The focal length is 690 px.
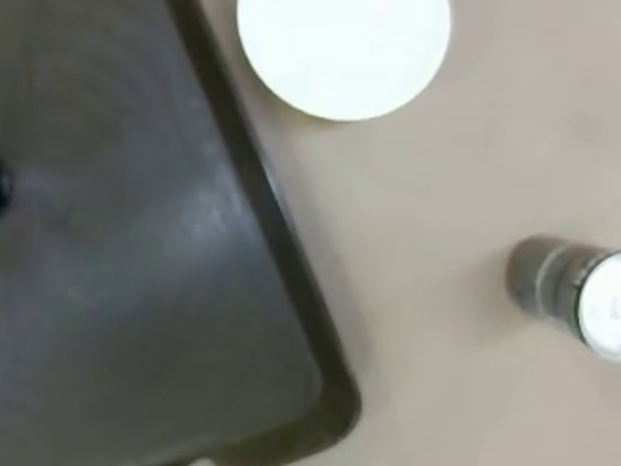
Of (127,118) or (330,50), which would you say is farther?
(127,118)

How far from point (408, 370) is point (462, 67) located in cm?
19.0

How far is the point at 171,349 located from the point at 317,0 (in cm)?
22.0

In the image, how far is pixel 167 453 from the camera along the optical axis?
41.3 centimetres

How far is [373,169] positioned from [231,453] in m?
0.195

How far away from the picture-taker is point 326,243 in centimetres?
41.1

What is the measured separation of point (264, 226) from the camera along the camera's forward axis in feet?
1.321

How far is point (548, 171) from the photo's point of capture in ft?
1.373

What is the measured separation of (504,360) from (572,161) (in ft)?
0.440

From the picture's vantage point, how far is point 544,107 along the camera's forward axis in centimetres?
41.5

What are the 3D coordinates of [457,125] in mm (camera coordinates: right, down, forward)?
(90, -65, 411)

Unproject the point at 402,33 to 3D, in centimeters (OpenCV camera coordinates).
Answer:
(5.0, -10.6, 35.5)

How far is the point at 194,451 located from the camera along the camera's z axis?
414mm

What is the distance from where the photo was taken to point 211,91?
392 mm

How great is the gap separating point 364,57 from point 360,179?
0.265ft

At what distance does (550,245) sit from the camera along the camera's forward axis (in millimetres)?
382

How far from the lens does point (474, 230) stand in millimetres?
418

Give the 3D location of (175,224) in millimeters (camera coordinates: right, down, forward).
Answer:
(-80, -5, 400)

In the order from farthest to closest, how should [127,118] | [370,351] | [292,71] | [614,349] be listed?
[370,351], [127,118], [292,71], [614,349]

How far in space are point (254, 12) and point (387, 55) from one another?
0.240ft

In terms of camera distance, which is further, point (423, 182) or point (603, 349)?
point (423, 182)

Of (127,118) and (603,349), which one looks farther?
(127,118)

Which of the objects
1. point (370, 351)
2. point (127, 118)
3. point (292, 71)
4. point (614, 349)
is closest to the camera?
point (614, 349)
